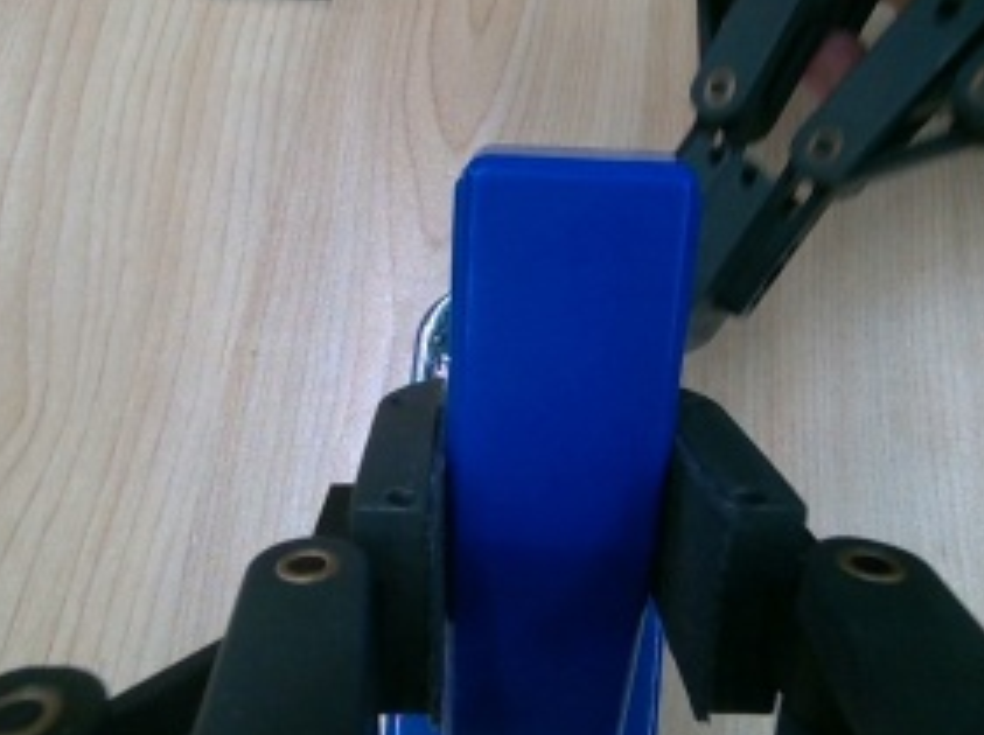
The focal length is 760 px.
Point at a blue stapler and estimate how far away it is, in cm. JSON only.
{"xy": [569, 439], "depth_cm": 7.3}
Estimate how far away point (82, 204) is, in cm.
19.7
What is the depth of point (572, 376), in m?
0.073
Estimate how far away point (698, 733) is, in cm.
15.2
